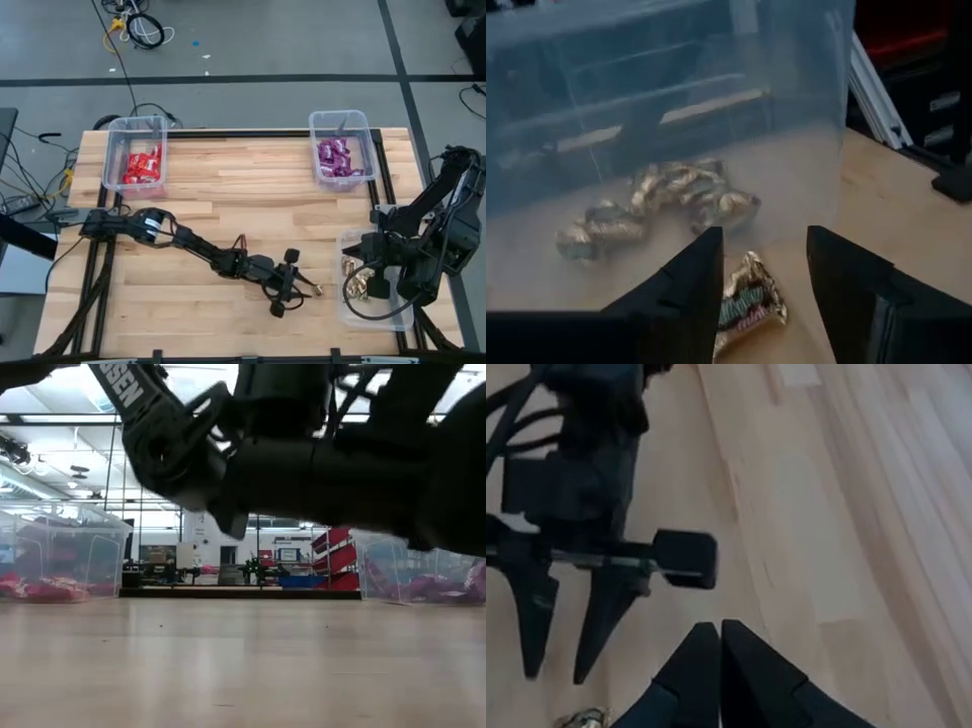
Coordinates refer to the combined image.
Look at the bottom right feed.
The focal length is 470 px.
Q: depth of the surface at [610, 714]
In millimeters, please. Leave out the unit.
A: 343
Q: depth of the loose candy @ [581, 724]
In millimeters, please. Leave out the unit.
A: 332
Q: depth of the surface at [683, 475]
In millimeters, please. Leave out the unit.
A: 453
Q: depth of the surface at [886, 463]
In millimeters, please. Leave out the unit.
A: 505
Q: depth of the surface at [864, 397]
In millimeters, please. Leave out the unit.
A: 544
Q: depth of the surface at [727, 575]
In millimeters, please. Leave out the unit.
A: 414
